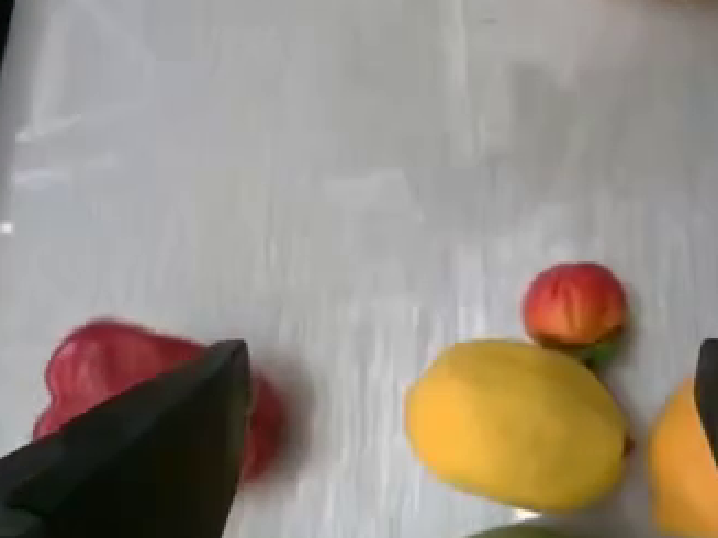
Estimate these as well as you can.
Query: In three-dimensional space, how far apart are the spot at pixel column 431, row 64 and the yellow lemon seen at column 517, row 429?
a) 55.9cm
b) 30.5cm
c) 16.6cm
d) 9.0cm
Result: c
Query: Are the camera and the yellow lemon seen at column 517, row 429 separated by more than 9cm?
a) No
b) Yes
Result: b
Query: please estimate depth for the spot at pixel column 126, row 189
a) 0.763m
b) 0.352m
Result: b
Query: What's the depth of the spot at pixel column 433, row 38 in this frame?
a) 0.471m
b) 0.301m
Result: b
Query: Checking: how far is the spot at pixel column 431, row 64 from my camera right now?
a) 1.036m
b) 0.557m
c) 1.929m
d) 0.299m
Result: d
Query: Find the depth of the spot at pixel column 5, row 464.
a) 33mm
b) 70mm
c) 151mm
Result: b
